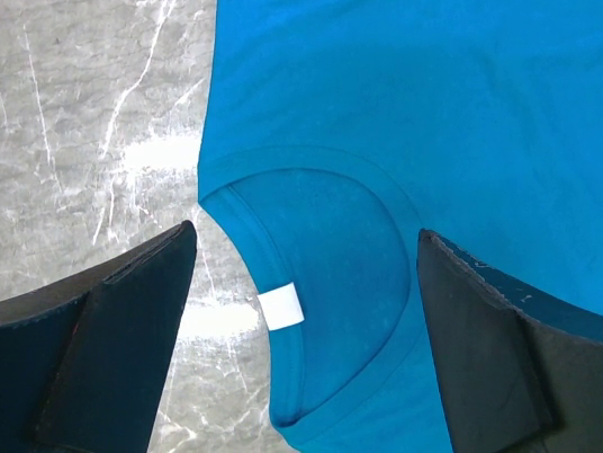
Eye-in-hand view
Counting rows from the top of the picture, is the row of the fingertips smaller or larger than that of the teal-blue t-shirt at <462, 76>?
larger
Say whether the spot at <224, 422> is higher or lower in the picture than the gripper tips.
lower
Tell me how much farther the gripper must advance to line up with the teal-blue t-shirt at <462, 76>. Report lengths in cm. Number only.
16.2
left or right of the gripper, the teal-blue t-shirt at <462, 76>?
right
